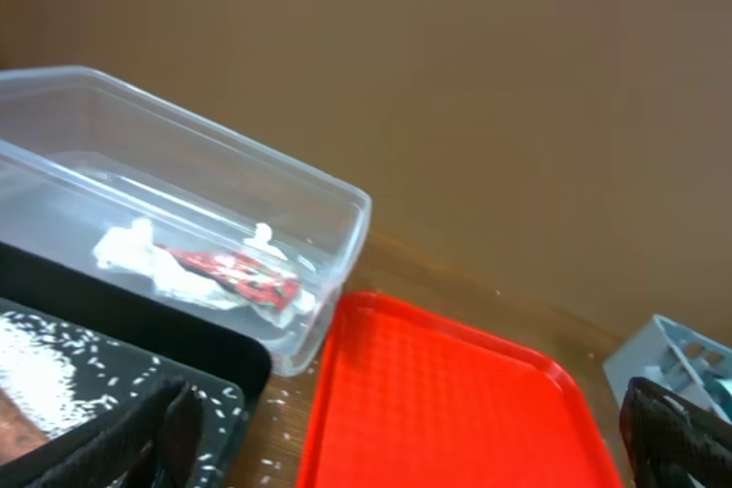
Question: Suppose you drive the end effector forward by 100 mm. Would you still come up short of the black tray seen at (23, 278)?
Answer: yes

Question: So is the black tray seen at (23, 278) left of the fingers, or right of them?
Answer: left

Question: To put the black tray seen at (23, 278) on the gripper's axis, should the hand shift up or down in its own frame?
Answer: down

